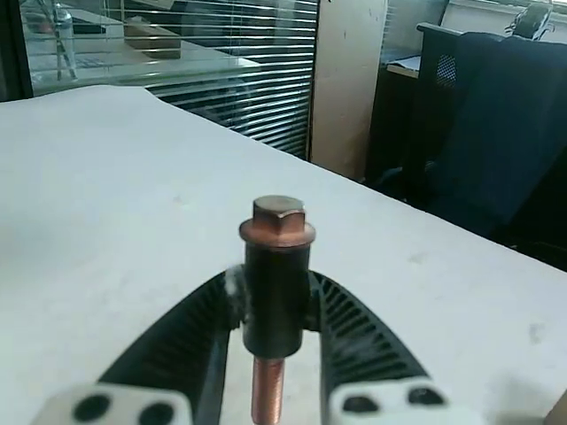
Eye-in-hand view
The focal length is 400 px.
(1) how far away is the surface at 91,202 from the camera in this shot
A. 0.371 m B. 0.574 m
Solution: A
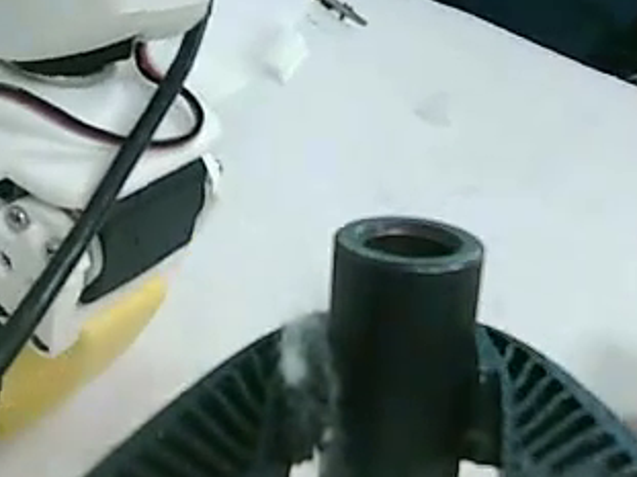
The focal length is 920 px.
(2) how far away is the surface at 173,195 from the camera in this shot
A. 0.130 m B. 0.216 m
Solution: B
